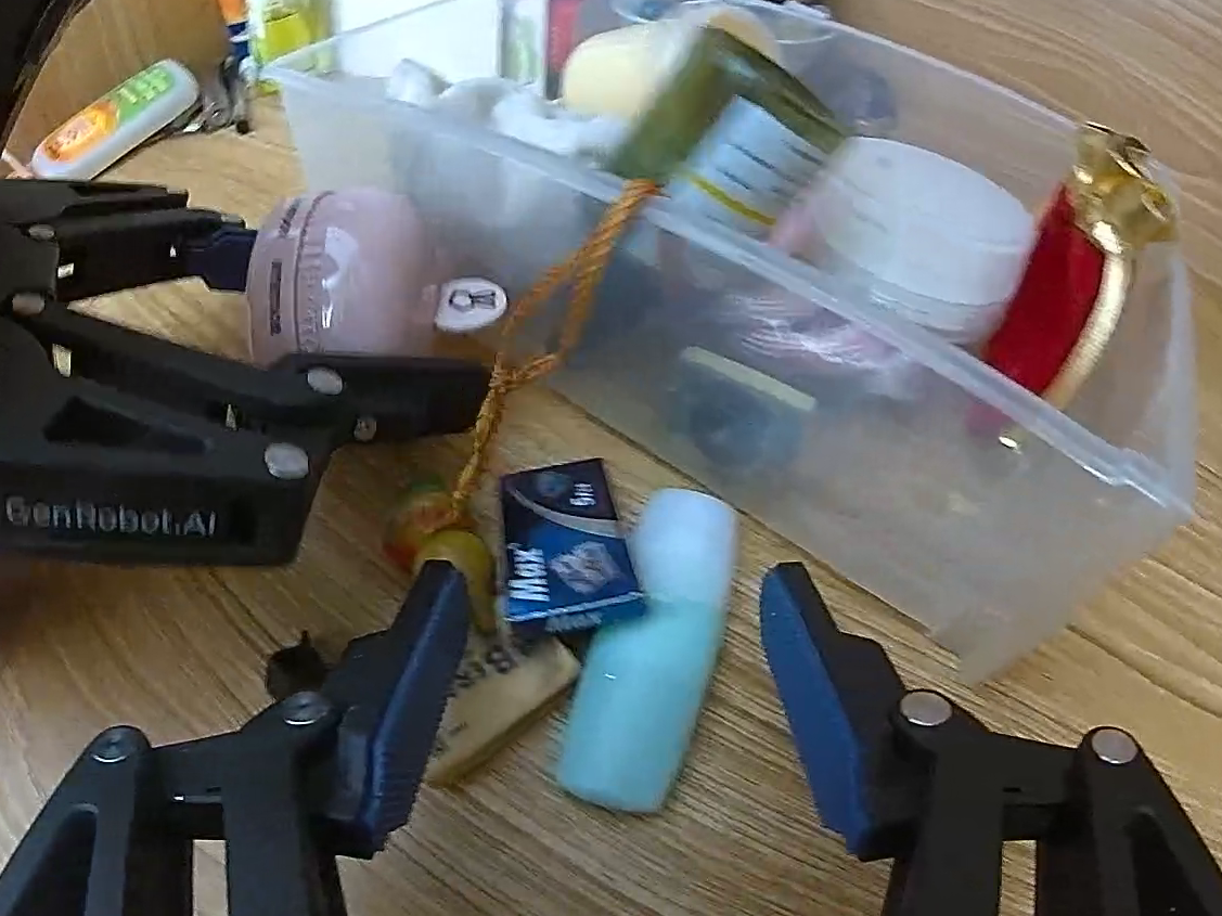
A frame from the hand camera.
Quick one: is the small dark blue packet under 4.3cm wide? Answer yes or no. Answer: Yes
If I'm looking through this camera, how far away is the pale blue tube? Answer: Approx. 12.4cm
